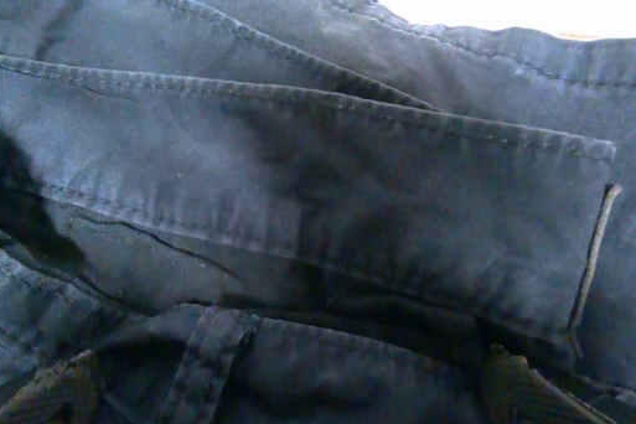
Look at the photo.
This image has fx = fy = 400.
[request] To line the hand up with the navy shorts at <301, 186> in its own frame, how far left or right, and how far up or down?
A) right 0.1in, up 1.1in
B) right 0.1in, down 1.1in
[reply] A) right 0.1in, up 1.1in
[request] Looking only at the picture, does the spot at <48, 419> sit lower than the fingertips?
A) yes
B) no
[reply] A) yes
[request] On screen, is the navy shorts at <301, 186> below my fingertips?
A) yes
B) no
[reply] B) no
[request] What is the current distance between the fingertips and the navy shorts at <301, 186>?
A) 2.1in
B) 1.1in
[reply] A) 2.1in
